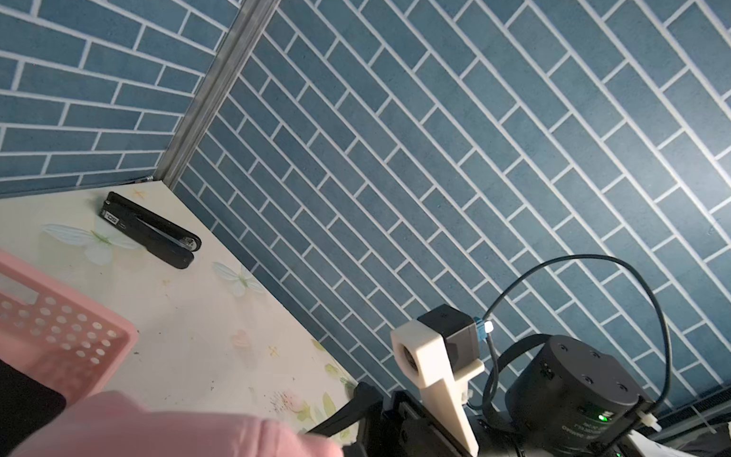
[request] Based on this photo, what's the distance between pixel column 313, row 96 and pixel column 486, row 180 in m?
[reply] 0.34 metres
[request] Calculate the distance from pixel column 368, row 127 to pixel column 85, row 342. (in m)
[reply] 0.51 metres
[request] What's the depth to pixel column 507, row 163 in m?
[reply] 0.58 metres
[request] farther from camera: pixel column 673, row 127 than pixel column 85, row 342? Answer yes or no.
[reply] Yes
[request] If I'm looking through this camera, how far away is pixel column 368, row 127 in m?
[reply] 0.61 metres
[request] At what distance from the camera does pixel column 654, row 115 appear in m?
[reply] 0.53 metres
